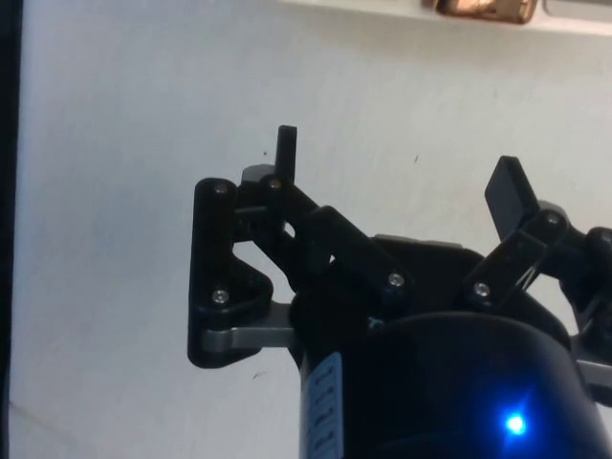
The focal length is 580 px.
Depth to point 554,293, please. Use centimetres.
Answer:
About 50.6 cm.
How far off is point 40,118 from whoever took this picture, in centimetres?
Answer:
Point 40,118 sits about 42.9 cm away.
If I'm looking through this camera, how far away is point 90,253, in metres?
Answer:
0.483 m from the camera.
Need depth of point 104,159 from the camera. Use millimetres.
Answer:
It's roughly 444 mm from the lens.
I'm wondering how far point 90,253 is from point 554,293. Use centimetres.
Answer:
Best guess: 39.4 cm.
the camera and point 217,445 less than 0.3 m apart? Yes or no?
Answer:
no
